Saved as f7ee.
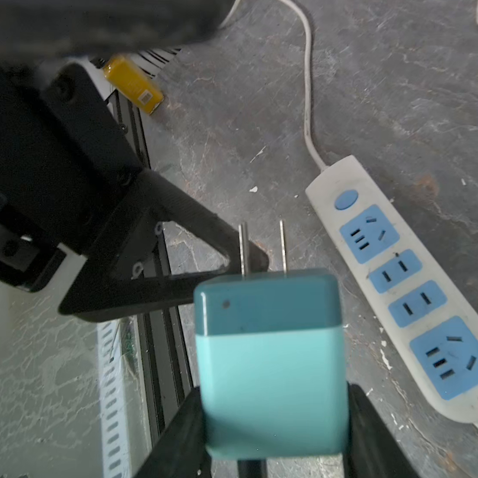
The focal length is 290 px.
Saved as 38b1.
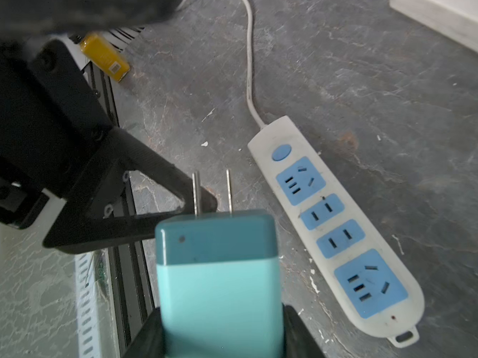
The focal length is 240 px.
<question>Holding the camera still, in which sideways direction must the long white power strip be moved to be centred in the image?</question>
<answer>left</answer>
